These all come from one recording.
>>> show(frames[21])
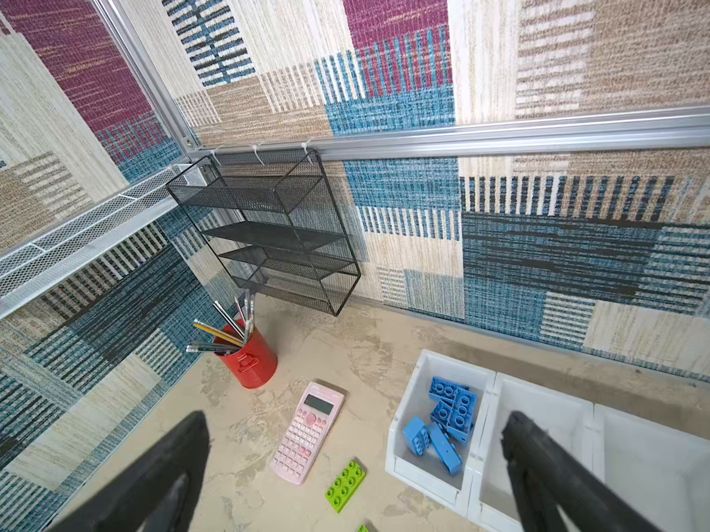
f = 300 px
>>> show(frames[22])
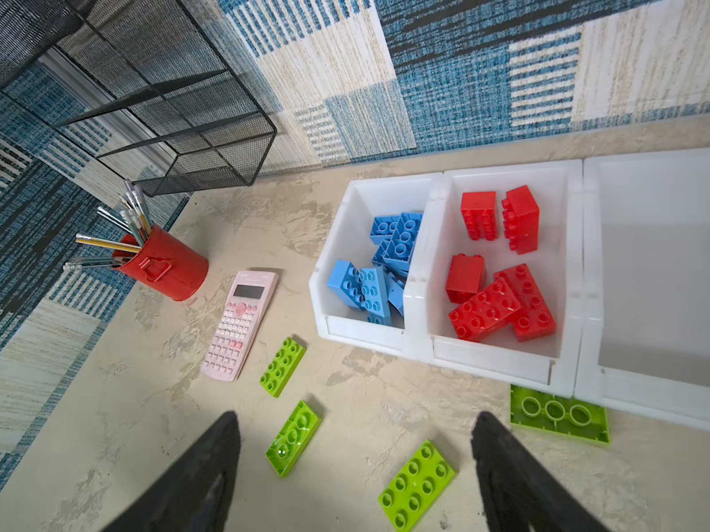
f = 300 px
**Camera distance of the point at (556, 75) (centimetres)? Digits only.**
35.3

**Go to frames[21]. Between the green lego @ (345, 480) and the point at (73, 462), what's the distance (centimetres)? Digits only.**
61.2

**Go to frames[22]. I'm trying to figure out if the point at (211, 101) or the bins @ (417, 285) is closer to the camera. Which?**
bins @ (417, 285)

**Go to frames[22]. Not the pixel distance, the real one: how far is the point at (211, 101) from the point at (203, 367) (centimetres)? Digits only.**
43.2

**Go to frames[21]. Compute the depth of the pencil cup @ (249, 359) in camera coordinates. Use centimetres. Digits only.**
61.7

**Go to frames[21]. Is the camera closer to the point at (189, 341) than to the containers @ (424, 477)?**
No.

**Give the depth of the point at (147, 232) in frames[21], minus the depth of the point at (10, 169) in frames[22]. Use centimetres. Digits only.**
15.1

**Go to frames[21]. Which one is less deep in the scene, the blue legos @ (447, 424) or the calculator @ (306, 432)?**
blue legos

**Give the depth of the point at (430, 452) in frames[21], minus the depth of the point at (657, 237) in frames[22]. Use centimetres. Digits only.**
20.9

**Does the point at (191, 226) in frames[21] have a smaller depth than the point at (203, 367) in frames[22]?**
No.

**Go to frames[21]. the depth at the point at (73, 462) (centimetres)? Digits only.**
64.5

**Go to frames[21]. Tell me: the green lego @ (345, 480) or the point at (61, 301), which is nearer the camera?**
green lego @ (345, 480)

